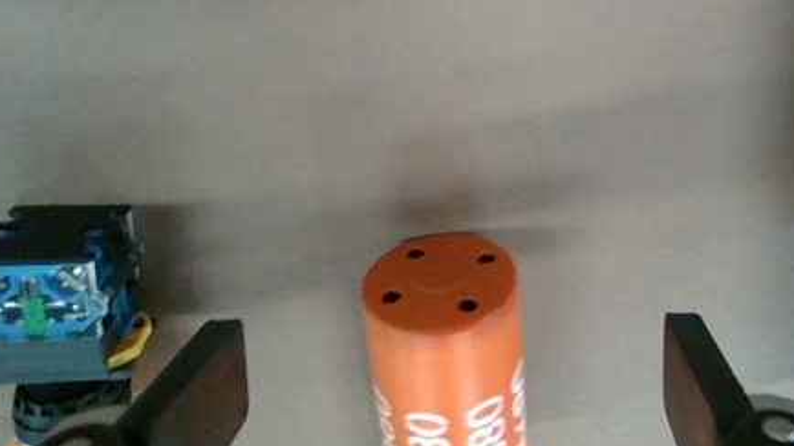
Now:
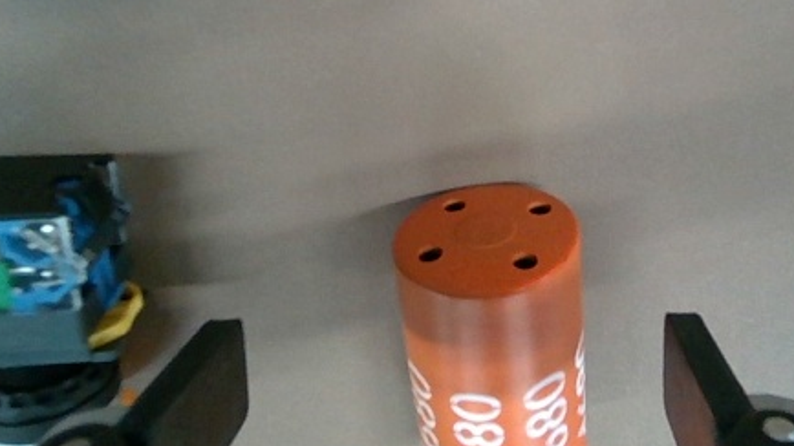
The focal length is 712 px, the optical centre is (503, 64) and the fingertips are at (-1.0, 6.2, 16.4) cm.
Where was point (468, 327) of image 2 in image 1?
[421, 359]
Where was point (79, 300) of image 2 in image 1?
[101, 329]
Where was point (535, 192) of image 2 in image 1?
[482, 242]
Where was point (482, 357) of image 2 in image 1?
[432, 383]
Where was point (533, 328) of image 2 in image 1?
[475, 360]
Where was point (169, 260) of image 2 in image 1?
[174, 291]
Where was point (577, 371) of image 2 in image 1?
[513, 396]
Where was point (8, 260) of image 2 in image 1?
[45, 296]
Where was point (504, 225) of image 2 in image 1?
[453, 272]
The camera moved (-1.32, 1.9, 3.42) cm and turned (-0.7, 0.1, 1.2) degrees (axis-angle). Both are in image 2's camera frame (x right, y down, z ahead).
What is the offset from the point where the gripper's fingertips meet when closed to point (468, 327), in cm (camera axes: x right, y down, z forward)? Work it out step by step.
Same point in image 1: (421, 359)
Lens distortion: small
Corrected for the turn = (421, 359) rotated by (0.7, -0.1, -1.2) degrees = (426, 351)
Parallax in x = 426 − 468 = -42 px
Pixels from centre = 426 − 503 = -77 px
Depth = (focal length × move right − pixels from centre × move ahead) / parallax = (712 × (-1.32) − (-77) × 3.42) / (-42) = (-939.84 − (-263.34)) / (-42) = -676.5 / (-42) = 16.1 cm
Right of the camera = (x − centre x) × depth / focal length = (468 − 503) × 16.1 / 712 = -0.8 cm
Down from the camera = (y − centre y) × depth / focal length = (327 − 64) × 16.1 / 712 = 5.9 cm
Offset = (right, down, depth) − fingertips = (-0.8, 5.9, 16.1) − (-1.0, 6.2, 16.4) = (0.2, -0.3, -0.3) cm
Between the fingers? yes
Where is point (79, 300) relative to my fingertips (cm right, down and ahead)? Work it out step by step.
Same point in image 1: (101, 329)
Lens distortion: small
Corrected for the turn = (101, 329) rotated by (0.7, -0.1, -1.2) degrees = (107, 328)
Parallax in x = 107 − 79 = 28 px
Pixels from centre = 107 − 503 = -396 px
Depth = (focal length × move right − pixels from centre × move ahead) / parallax = (712 × (-1.32) − (-396) × 3.42) / 28 = (-939.84 − (-1354.32)) / 28 = 414.48 / 28 = 14.8 cm
Right of the camera = (x − centre x) × depth / focal length = (79 − 503) × 14.8 / 712 = -8.8 cm
Down from the camera = (y − centre y) × depth / focal length = (300 − 64) × 14.8 / 712 = 4.9 cm
Offset = (right, down, depth) − fingertips = (-8.8, 4.9, 14.8) − (-1.0, 6.2, 16.4) = (-7.8, -1.3, -1.6) cm
Between the fingers? no
